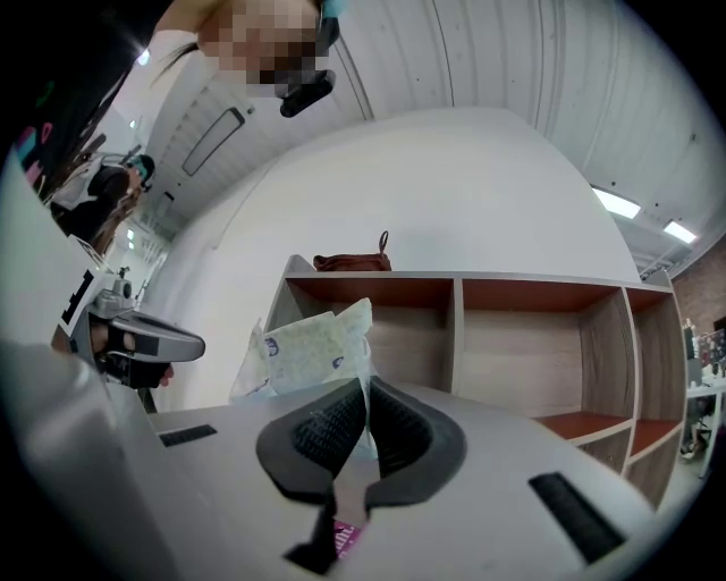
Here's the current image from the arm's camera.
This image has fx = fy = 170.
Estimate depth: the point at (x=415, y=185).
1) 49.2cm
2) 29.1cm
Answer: 1
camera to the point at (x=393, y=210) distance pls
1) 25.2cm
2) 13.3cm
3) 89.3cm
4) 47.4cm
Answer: 4
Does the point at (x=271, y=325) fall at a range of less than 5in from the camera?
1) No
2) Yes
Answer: 1
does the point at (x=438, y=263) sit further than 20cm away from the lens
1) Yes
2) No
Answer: 1
